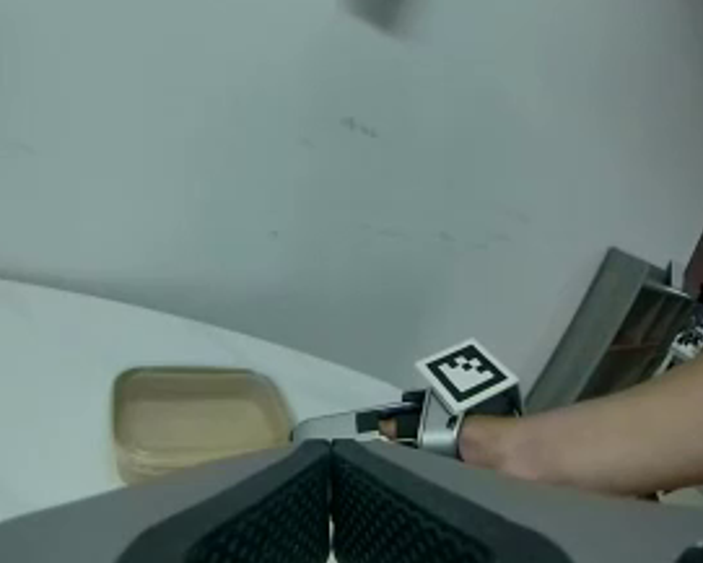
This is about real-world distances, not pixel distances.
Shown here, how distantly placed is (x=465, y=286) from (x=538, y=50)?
1.607ft

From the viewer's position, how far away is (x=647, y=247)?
119.1cm

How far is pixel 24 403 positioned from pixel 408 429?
1.147ft

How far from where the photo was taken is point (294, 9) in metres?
0.43

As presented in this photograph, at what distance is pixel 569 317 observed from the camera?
110.9 centimetres

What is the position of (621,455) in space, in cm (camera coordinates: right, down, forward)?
(19.6, 12.7, 24.4)

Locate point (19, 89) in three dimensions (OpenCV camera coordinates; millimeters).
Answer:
(-381, -219, 334)

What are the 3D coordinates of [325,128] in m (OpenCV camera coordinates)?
(-0.036, -0.217, 0.529)

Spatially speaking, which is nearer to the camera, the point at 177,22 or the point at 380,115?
the point at 177,22

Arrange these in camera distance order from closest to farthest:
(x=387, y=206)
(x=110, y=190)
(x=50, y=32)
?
(x=50, y=32) → (x=110, y=190) → (x=387, y=206)

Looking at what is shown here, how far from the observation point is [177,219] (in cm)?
49.4

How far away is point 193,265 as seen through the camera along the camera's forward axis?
0.53 meters

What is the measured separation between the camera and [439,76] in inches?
22.35

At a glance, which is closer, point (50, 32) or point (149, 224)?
point (50, 32)

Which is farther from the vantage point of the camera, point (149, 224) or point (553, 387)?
point (553, 387)

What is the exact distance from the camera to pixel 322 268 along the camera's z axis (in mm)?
636

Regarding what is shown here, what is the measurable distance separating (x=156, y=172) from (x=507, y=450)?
1.596 feet

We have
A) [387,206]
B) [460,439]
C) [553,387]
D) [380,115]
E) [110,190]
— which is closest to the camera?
[460,439]

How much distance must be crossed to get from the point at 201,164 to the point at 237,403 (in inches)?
11.98

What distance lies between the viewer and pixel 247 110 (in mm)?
470

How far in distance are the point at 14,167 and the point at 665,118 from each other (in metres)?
1.49

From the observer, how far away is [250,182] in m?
0.52

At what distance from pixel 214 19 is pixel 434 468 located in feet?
1.67
